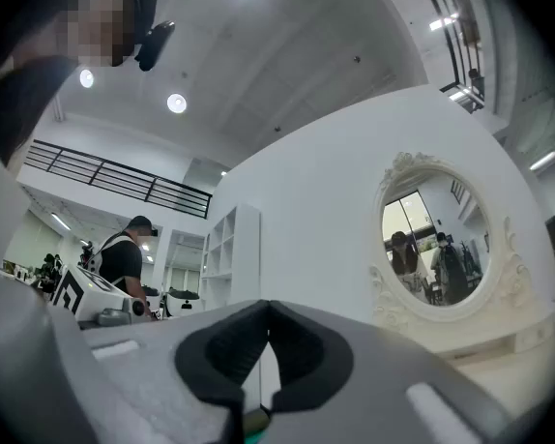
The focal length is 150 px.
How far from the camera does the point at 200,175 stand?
432.1 centimetres

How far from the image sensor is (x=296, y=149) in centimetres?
135.0

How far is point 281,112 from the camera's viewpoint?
4082mm

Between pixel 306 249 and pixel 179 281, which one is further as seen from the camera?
pixel 179 281

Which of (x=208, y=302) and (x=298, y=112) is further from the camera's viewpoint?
(x=298, y=112)

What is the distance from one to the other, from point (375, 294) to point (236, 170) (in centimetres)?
277.3

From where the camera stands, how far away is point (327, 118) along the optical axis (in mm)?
1126

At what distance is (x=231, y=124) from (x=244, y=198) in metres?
3.96

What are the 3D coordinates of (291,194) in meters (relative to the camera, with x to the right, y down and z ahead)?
(0.117, -0.225, 1.199)

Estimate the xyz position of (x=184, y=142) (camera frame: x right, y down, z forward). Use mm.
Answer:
(-2874, -2521, 3763)

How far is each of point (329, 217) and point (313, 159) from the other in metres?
0.54

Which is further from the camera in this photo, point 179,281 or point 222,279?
point 179,281

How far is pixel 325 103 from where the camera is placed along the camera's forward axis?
150.00 inches

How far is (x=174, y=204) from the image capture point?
10.309 feet

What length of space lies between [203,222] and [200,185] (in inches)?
63.99

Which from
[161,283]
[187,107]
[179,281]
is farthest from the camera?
[179,281]

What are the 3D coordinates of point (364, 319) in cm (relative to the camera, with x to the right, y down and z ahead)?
(40.0, 43.7, 53.2)

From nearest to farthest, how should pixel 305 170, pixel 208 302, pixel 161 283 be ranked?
1. pixel 305 170
2. pixel 208 302
3. pixel 161 283

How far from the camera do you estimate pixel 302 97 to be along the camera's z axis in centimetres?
368.1

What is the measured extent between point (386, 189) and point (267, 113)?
4.89 m

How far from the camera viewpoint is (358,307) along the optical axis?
22.64 inches

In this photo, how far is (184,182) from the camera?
12.659 ft

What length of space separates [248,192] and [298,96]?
13.129ft
